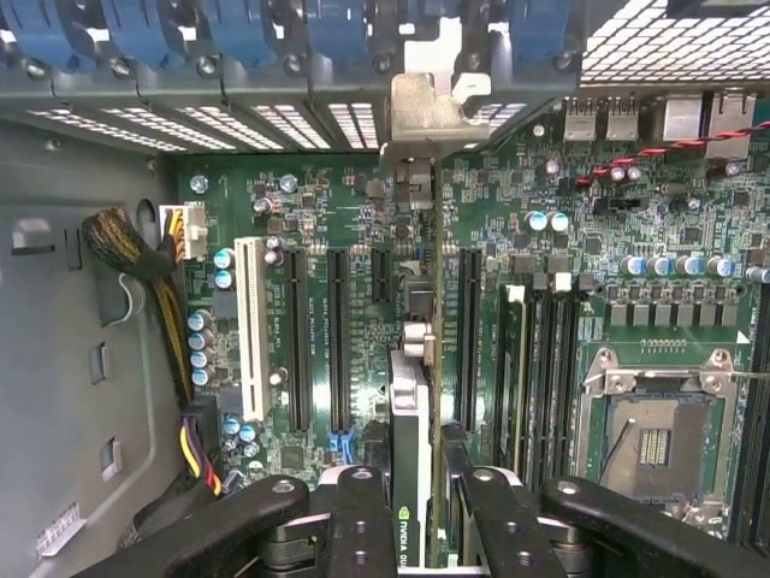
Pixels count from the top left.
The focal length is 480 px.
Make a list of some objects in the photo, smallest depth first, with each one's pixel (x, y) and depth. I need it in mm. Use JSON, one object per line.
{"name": "black yellow cable bundle", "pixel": [111, 235], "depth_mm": 156}
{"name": "red black twisted wire", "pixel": [584, 181], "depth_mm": 199}
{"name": "black yellow cable bundle", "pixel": [195, 456], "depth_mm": 204}
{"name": "green motherboard", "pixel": [603, 331], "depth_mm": 228}

